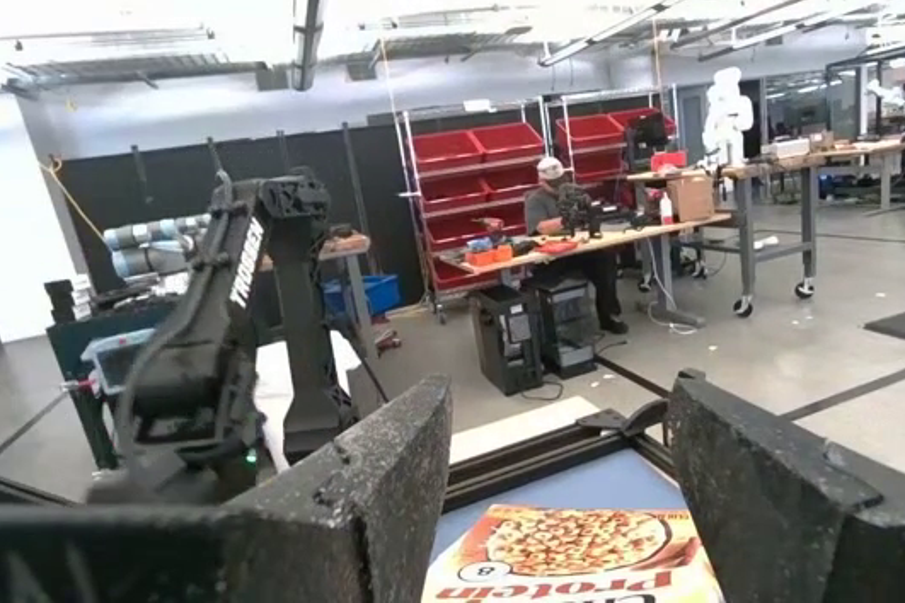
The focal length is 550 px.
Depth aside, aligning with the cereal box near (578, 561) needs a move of 5 cm right and 28 cm down.
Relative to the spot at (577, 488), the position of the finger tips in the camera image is higher.
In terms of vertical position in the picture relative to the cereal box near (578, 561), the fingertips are further up.
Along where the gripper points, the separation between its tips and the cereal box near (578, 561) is 23 cm.
